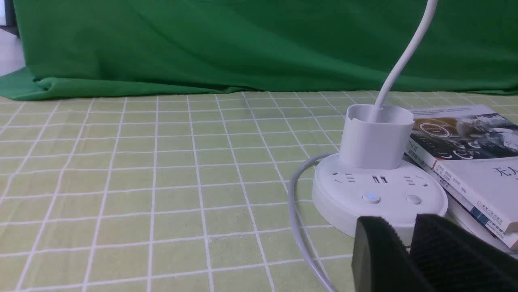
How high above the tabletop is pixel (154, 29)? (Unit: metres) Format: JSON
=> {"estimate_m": 0.097}
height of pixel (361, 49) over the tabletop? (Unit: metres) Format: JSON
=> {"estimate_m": 0.074}
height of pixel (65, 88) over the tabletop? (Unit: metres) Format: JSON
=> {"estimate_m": 0.016}
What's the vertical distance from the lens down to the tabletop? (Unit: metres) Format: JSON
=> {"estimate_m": 0.243}
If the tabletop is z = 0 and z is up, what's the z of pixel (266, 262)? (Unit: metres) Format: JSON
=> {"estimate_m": 0.000}
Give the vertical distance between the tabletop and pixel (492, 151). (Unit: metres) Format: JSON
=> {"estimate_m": 0.035}
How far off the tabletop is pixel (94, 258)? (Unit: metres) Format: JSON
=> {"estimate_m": 0.000}
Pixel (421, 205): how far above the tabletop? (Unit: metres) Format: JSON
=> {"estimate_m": 0.030}
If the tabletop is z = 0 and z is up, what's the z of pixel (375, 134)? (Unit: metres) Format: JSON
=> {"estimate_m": 0.072}
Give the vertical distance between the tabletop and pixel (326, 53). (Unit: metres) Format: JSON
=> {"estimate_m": 0.065}
